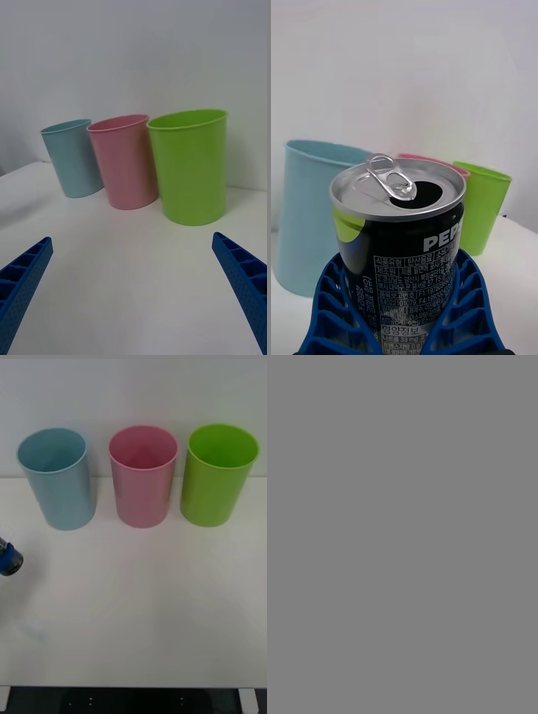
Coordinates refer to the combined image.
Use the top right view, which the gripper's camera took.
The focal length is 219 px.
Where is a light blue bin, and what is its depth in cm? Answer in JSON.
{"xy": [304, 216], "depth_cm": 30.5}
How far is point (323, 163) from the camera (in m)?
0.281
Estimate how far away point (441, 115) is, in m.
0.610
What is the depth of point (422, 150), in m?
0.617
